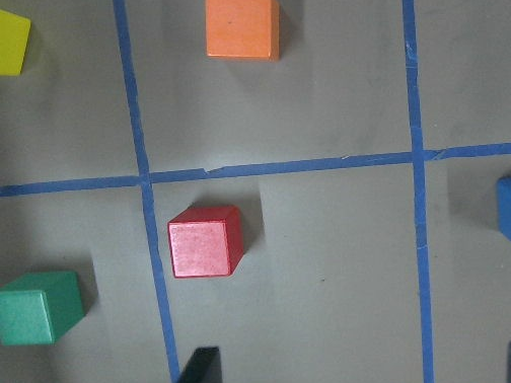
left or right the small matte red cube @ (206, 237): left
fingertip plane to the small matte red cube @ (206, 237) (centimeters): 22
